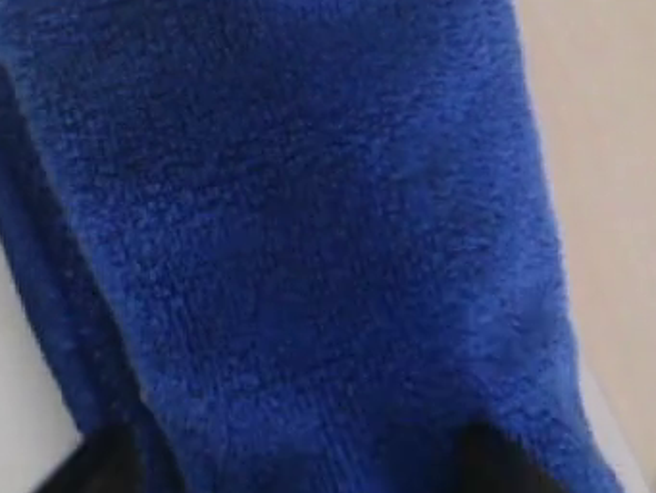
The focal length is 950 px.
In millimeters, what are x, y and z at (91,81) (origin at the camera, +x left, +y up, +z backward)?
(24, 17, -96)

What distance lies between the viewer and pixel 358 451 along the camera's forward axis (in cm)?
10.7

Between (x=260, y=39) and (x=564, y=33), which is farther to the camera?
(x=564, y=33)

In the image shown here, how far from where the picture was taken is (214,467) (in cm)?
10.6

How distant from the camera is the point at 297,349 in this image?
0.103 metres

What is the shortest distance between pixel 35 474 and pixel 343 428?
0.226 feet

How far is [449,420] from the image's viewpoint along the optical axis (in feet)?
0.359

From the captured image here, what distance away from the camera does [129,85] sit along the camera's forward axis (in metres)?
0.096

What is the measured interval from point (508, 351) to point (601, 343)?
80 mm

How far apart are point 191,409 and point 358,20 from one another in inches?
1.81

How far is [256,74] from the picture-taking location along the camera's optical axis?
9.8cm

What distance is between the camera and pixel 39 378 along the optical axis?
15.2cm

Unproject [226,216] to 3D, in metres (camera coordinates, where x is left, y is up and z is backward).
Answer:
(0.011, 0.003, -0.098)

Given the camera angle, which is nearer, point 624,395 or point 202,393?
point 202,393

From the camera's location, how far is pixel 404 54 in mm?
103

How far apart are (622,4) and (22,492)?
0.461 feet

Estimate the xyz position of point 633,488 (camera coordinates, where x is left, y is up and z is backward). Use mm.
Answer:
(-59, -46, -185)

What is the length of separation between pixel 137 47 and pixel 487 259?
45mm

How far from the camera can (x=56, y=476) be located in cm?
10.2

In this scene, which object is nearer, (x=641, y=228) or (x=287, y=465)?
(x=287, y=465)
